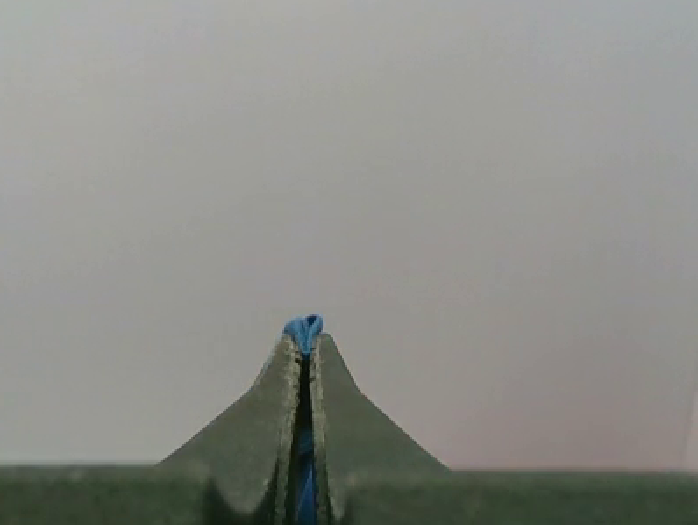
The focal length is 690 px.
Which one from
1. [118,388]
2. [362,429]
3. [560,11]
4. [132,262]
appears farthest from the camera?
[118,388]

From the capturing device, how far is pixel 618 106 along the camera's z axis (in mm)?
602

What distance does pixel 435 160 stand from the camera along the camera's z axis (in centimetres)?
62.7

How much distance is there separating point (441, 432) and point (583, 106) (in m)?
0.375

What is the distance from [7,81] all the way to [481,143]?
42.1 cm

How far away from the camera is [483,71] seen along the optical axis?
1.925ft

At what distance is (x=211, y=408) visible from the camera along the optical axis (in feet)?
2.448

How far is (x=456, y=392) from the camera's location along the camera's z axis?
743mm

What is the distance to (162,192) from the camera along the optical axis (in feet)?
2.097

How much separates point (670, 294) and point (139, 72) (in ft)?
1.795

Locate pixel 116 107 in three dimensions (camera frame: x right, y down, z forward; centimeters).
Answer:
(-20.7, -13.7, 60.1)

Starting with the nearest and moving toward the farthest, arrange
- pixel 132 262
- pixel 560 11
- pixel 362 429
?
pixel 362 429
pixel 560 11
pixel 132 262

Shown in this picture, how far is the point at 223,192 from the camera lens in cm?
64.1

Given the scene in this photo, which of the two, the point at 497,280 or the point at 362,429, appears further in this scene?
the point at 497,280

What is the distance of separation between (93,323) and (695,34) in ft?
2.012

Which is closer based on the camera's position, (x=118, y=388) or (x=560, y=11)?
(x=560, y=11)

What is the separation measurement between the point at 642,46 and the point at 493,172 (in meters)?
0.158

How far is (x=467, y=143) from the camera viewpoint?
62.0 centimetres

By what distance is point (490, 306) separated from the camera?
69.9cm

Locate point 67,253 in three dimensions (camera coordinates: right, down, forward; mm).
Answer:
(-277, -9, 663)

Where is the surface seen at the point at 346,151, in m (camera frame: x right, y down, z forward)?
(-0.003, -0.100, 0.623)

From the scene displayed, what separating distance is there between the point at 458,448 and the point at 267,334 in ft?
0.835

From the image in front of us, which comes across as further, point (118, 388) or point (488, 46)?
point (118, 388)
